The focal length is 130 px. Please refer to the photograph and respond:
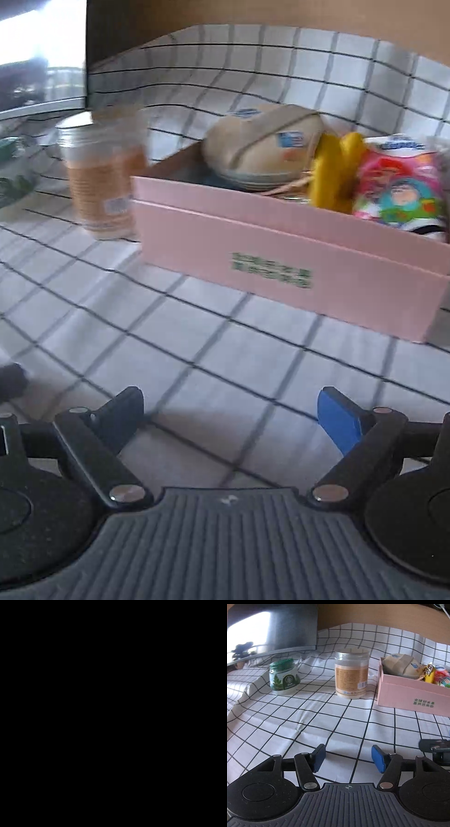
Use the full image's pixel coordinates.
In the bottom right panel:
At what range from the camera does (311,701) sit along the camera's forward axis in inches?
10.77

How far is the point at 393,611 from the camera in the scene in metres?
0.304

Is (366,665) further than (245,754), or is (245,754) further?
(366,665)

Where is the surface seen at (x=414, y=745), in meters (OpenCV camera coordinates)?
(0.109, 0.045, 0.157)

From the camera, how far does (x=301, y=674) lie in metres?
0.416

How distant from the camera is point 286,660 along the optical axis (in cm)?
27.6

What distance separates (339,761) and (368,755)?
0.038 metres

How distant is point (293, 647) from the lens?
1.226ft

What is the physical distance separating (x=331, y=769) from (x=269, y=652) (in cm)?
50.6

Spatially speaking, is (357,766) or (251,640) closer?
(357,766)

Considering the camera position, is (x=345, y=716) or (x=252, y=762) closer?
(x=252, y=762)

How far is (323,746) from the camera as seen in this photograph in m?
0.138

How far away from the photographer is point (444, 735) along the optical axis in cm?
16.4

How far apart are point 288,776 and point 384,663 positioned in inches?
11.25

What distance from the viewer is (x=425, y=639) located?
0.309 meters

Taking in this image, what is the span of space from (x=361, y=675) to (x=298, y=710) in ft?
0.478

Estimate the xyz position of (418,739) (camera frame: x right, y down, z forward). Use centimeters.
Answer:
(12.1, 3.7, 16.6)
